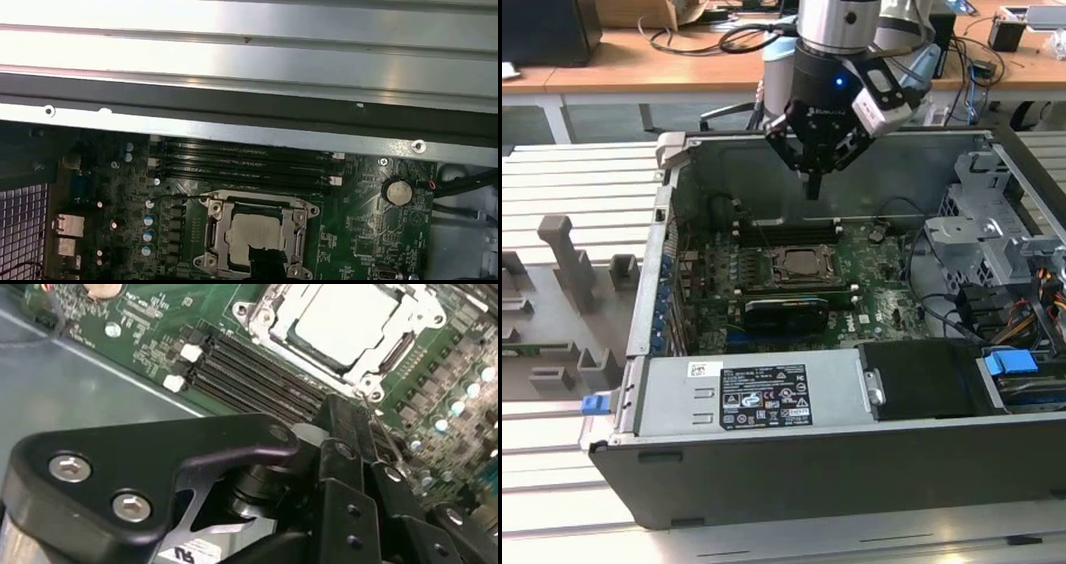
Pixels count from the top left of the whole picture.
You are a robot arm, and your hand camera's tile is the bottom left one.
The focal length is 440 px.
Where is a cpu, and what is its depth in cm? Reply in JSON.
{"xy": [345, 317], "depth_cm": 23.5}
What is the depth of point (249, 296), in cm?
23.4
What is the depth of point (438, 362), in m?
0.262
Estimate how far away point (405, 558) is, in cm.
9.6
